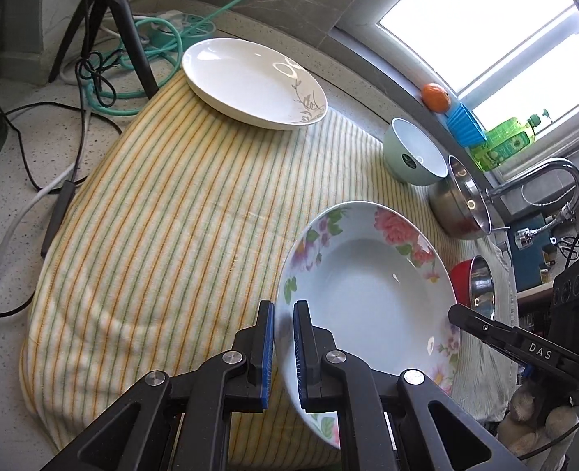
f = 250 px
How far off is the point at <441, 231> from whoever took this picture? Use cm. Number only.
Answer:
35.6
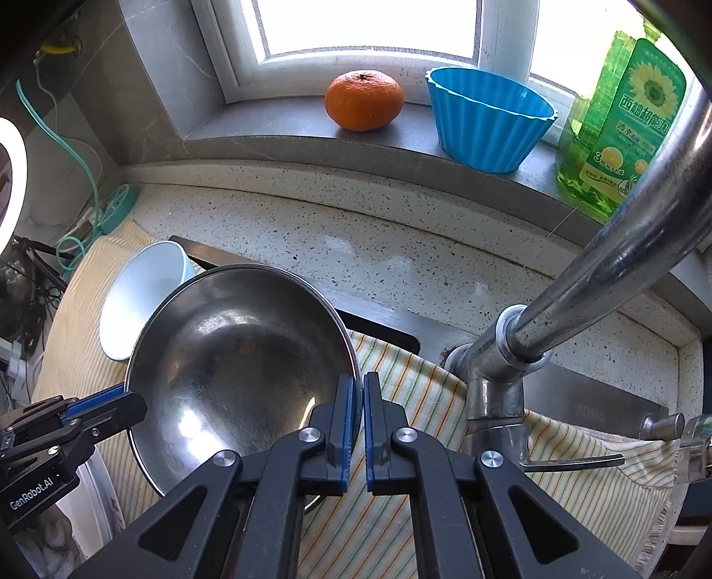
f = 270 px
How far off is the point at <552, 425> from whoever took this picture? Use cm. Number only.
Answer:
14.6
